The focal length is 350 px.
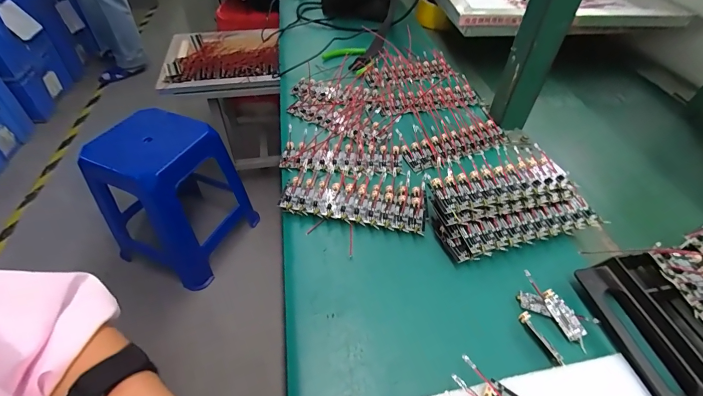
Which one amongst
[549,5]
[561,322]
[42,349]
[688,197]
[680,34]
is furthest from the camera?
[680,34]

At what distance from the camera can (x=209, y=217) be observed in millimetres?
1293

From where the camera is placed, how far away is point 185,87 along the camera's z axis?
109.7 cm

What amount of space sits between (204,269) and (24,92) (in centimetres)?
144.4

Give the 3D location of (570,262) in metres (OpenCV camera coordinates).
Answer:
(0.217, 0.064, 0.347)

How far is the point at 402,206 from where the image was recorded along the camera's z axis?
1.299 feet

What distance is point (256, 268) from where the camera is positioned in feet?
3.861

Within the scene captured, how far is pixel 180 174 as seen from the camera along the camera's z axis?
38.48 inches

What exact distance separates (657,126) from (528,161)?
362 mm

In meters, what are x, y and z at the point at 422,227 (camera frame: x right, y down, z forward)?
(0.077, 0.032, 0.378)

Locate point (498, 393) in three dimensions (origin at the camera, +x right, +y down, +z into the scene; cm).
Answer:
(11.1, 14.7, 26.4)

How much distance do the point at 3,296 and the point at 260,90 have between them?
996 mm

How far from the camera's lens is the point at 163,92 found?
1.115 metres

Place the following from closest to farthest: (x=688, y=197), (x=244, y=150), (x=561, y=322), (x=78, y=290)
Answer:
(x=78, y=290)
(x=561, y=322)
(x=688, y=197)
(x=244, y=150)

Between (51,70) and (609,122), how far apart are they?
2540 millimetres

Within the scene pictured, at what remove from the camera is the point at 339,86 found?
573 mm

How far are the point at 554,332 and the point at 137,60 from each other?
257.4cm

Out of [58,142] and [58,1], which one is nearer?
[58,142]

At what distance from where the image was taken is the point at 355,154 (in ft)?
1.515

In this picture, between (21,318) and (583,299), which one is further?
(583,299)

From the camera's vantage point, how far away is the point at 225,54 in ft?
3.925

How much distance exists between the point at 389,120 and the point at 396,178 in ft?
0.396
